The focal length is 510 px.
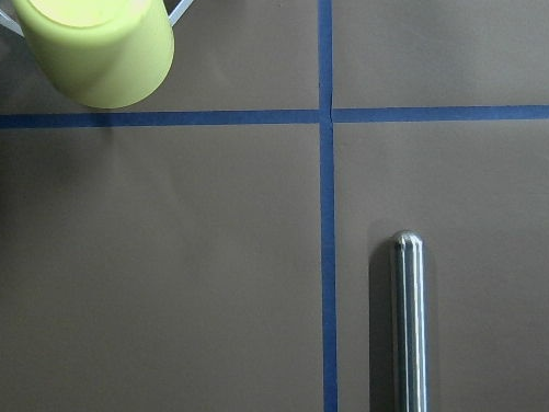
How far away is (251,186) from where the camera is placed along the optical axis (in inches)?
14.13

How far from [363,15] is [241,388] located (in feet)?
0.91

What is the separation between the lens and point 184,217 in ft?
1.18

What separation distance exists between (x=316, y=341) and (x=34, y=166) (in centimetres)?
23.3

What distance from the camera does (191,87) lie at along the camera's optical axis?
356mm

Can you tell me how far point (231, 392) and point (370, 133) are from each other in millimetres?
208

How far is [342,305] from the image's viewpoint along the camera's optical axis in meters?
0.36

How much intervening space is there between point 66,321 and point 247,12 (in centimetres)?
25.2

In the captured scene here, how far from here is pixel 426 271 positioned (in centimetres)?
36.1

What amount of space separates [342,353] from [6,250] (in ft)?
0.81

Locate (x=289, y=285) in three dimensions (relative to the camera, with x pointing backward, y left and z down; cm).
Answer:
(-36.2, -1.1, 5.6)

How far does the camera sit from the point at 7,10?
35.2 cm

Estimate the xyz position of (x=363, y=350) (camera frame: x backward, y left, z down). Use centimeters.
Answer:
(-36.3, -6.3, 10.2)

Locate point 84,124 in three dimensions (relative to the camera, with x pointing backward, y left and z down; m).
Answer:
(-0.357, 0.133, -0.057)

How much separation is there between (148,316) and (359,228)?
16.2 centimetres

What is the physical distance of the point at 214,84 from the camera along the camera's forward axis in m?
0.36

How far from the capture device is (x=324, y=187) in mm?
359

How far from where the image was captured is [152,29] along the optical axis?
9.05 inches
